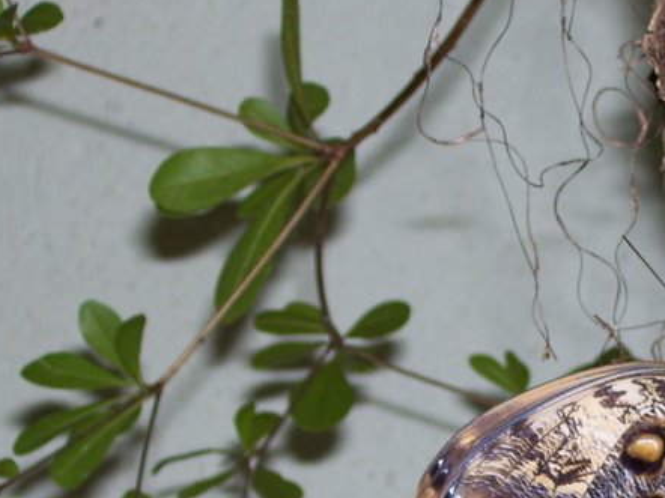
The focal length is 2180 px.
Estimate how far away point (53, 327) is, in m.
0.824
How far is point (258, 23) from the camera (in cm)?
79.3
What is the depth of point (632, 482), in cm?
50.5
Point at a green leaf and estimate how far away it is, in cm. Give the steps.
Position in the image: (212, 176)
Edge pixels: (151, 193), (309, 157)
Size in pixels = sqrt((309 - 151)^2 + (193 - 157)^2) = 162 px
Physical size: about 4.6 cm
Distance = focal length * physical size / size in pixels = 2180 * 4.6 / 162 = 61.9 cm
